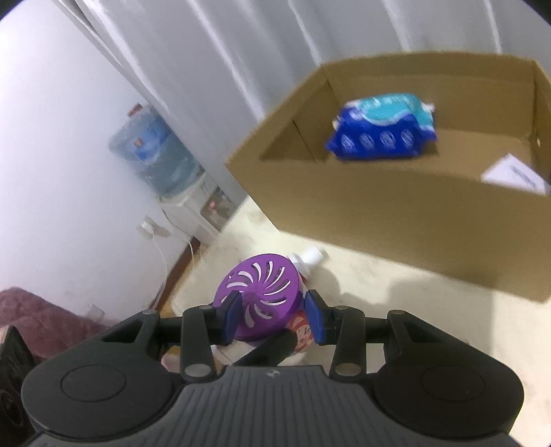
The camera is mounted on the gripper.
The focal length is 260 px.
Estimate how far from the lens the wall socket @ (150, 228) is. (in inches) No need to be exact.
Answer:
45 in.
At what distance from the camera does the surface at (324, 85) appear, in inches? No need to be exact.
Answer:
12 in.
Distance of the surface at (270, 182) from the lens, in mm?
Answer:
214 mm.
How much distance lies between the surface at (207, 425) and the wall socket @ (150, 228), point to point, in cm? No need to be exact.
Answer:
124 cm.
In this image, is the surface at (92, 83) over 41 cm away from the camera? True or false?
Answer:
True.
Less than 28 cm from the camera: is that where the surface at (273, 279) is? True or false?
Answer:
True.
